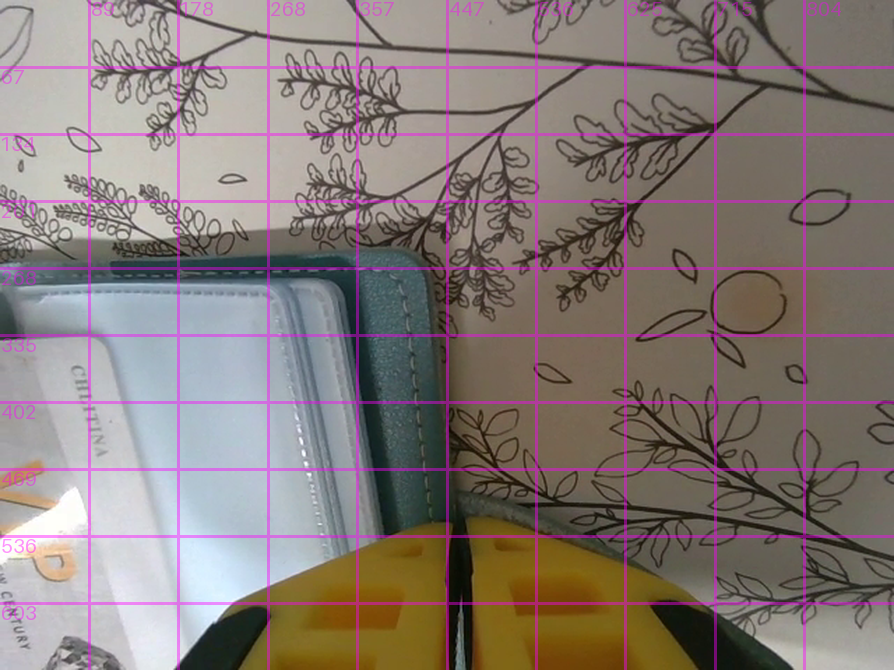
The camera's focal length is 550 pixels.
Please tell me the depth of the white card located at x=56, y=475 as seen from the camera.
Approx. 100 mm.

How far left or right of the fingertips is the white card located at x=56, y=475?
Left by 74 mm.

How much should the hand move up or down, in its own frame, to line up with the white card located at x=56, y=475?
Up by 6 mm.

